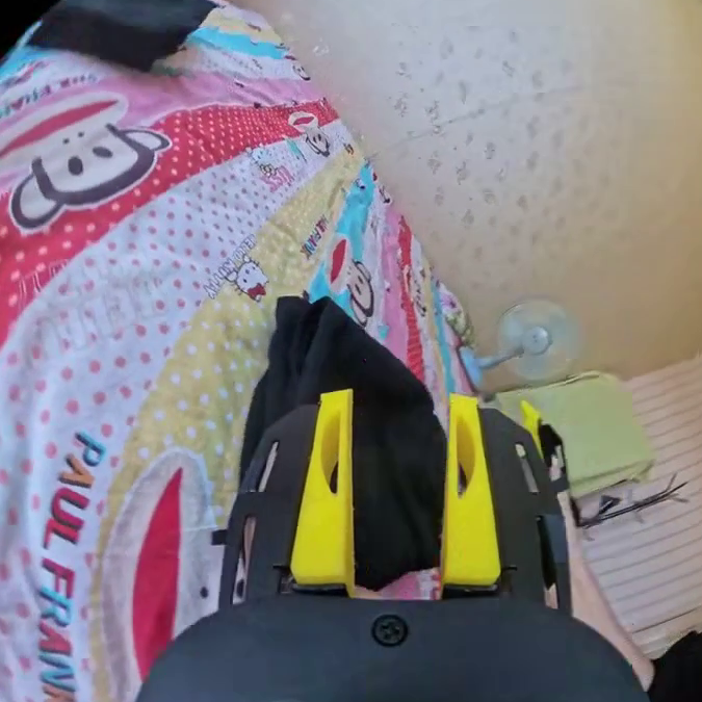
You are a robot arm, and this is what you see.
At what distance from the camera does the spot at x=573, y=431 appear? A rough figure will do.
roughly 183 centimetres
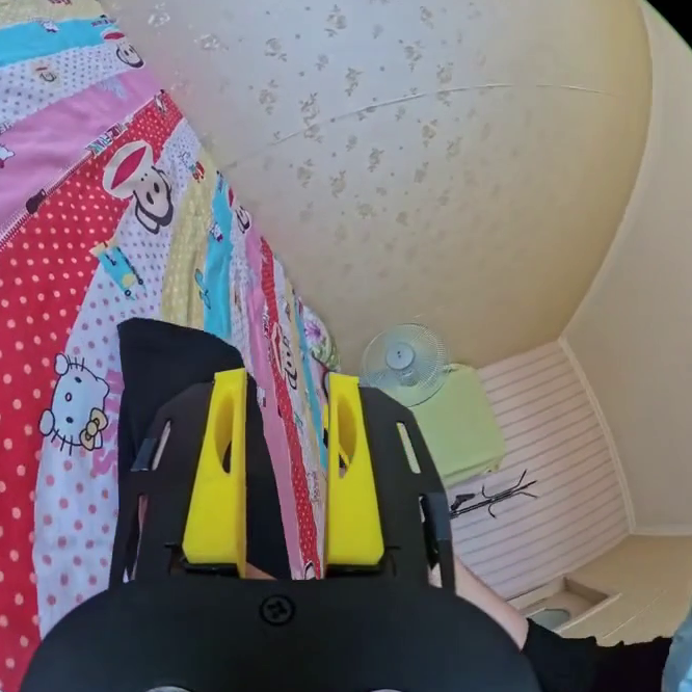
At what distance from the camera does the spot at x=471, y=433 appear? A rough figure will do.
roughly 241 centimetres
